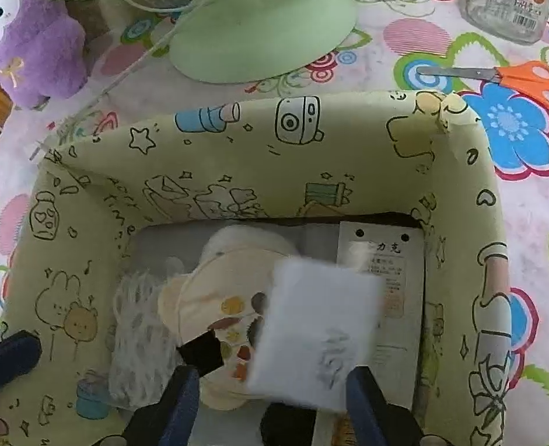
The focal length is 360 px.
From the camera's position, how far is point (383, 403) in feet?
0.290

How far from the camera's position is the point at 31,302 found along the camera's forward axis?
140mm

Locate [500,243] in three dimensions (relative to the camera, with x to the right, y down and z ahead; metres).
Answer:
(0.066, 0.003, 0.091)

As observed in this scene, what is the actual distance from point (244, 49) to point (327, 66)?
0.069 m

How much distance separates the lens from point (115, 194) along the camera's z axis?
190 millimetres

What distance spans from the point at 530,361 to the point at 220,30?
335 mm

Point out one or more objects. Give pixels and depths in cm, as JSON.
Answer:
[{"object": "charger", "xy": [315, 335], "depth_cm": 12.8}, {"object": "printed white packet", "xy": [397, 282], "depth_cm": 16.3}, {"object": "box", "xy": [333, 113], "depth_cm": 12.3}]

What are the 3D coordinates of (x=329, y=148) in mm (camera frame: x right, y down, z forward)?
(21, -29, 137)

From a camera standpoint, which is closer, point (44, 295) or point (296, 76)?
point (44, 295)

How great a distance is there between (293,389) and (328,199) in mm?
90

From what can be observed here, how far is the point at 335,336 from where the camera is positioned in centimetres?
12.7

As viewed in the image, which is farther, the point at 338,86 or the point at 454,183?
the point at 338,86

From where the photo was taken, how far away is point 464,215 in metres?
0.110

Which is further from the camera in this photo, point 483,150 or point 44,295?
point 44,295

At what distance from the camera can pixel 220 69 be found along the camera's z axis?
11.09 inches

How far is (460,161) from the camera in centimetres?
11.3

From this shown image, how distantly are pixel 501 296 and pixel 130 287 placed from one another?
185mm

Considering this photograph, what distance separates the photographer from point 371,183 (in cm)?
15.5
